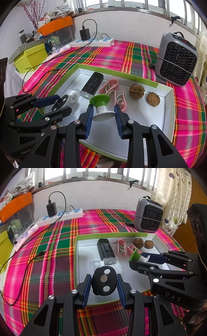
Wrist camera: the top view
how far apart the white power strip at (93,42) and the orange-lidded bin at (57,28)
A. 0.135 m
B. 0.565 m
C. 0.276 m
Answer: C
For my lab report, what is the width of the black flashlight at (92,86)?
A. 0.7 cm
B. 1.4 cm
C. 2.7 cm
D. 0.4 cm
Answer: C
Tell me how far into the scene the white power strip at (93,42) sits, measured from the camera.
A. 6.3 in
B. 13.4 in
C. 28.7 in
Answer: B
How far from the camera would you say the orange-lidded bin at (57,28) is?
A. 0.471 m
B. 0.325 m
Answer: B
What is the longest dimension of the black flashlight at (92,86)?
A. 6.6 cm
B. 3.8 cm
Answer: A
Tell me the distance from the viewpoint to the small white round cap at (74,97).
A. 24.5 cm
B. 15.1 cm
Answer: B
